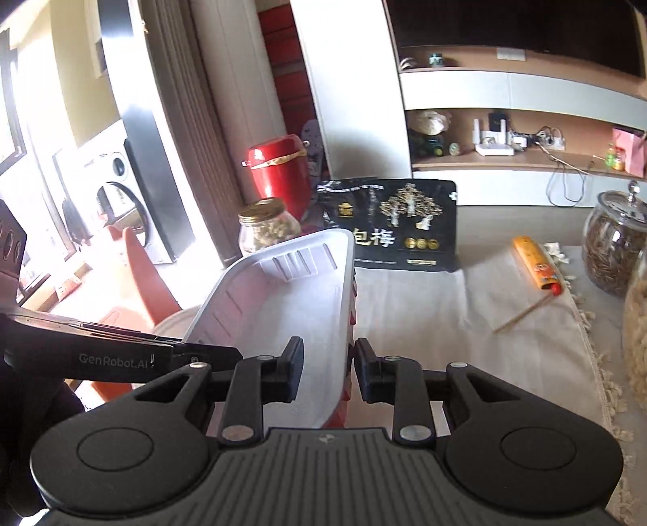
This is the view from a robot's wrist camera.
**Which one is closer to the lens, the point at [433, 312] or the point at [179, 194], in this image?**
The point at [433, 312]

**Which one is closer to the lens, the point at [292, 120] or the point at [283, 255], in this image?**
The point at [283, 255]

**Which one is closer to the lens, the point at [221, 351] or the point at [190, 56], in this image?**
The point at [221, 351]

**Could you work out the distance between the point at [221, 351] and the point at [433, 312]? (in meters)**
0.345 m

**How far is the point at [464, 179] from me, looking through this camera? (in meters)**
1.471 m

**Distance from the point at [190, 56] to the point at [292, 120]? (in meters)**
0.763 m

